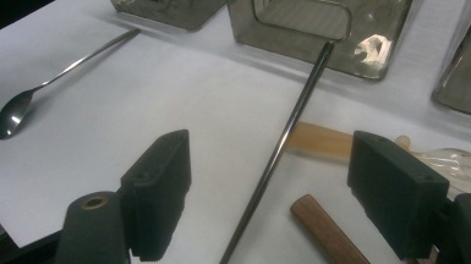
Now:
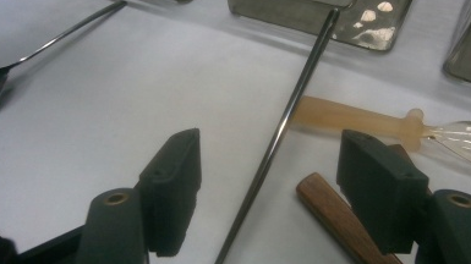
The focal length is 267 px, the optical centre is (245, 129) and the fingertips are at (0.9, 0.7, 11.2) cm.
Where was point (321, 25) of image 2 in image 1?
[317, 54]
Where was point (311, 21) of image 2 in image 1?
[308, 51]
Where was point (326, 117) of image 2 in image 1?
[320, 142]
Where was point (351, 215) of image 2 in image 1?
[340, 235]
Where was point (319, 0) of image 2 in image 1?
[316, 33]
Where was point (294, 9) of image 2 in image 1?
[293, 40]
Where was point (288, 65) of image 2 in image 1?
[286, 91]
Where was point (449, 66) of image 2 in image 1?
[437, 95]
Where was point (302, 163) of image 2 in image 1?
[297, 184]
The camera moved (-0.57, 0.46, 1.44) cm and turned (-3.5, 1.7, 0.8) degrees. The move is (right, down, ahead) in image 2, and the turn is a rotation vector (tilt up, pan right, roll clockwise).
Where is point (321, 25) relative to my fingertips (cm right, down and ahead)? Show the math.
Same point in image 1: (317, 54)
Lens distortion: small
With the camera's turn undone = (317, 54) rotated by (3.5, -1.7, -0.8) degrees = (309, 36)
Parallax in x = 309 − 321 = -12 px
Pixels from centre = 309 − 245 = 64 px
Depth = (focal length × move right − pixels from centre × move ahead) / parallax = (267 × (-0.57) − 64 × 1.44) / (-12) = (-152.19 − 92.16) / (-12) = -244.35 / (-12) = 20.4 cm
Right of the camera = (x − centre x) × depth / focal length = (321 − 245) × 20.4 / 267 = 5.8 cm
Down from the camera = (y − centre y) × depth / focal length = (25 − 129) × 20.4 / 267 = -7.9 cm
Offset = (right, down, depth) − fingertips = (5.8, -7.9, 20.4) − (0.9, 0.7, 11.2) = (4.9, -8.6, 9.2) cm
Would the fingertips close on that exact spot? no
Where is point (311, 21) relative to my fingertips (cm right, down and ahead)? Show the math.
Same point in image 1: (308, 51)
Lens distortion: small
With the camera's turn undone = (308, 51) rotated by (3.5, -1.7, -0.8) degrees = (300, 33)
Parallax in y = 33 − 21 = 12 px
Pixels from centre = 33 − 129 = -96 px
Depth = (focal length × move down − pixels from centre × move ahead) / parallax = (267 × 0.46 − (-96) × 1.44) / 12 = (122.82 − (-138.24)) / 12 = 261.06 / 12 = 21.8 cm
Right of the camera = (x − centre x) × depth / focal length = (311 − 245) × 21.8 / 267 = 5.4 cm
Down from the camera = (y − centre y) × depth / focal length = (21 − 129) × 21.8 / 267 = -8.8 cm
Offset = (right, down, depth) − fingertips = (5.4, -8.8, 21.8) − (0.9, 0.7, 11.2) = (4.5, -9.5, 10.6) cm
Would the fingertips close on that exact spot? no
